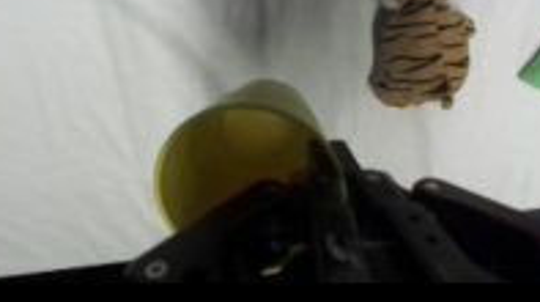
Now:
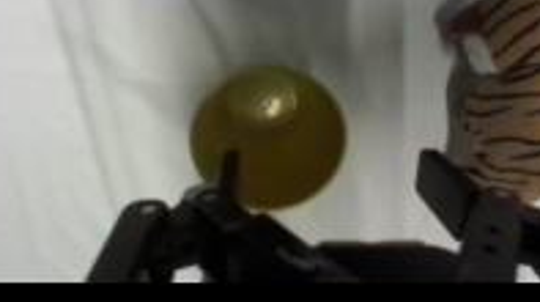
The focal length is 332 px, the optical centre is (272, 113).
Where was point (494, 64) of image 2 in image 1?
[396, 1]
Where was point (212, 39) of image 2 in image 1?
out of view
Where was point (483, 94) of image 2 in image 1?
[390, 25]
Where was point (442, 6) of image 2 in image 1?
out of view
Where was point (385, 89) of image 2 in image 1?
[325, 21]
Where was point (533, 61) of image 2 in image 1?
out of view
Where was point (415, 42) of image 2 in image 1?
out of view
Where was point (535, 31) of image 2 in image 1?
out of view
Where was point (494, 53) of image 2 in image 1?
out of view
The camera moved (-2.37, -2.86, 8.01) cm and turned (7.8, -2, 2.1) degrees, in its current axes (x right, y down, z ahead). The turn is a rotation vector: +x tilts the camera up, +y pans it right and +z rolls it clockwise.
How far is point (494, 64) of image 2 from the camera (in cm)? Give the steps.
Match in image 1: (396, 1)
Lens distortion: small
With the camera's turn undone = (396, 1) rotated by (-7.8, 2, -2.1) degrees = (401, 44)
Disparity in x = 401 - 494 = -93 px
Pixels from centre = 401 - 272 = 129 px
Depth = (focal length * move right - pixels from centre * move ahead) / disparity = (332 * (-2.37) - 129 * 8.01) / (-93) = (-786.84 - 1033.29) / (-93) = -1820.13 / (-93) = 19.6 cm
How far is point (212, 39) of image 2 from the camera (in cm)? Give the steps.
Match in image 1: out of view, so can't triangulate
Depth by eye: about 23.1 cm
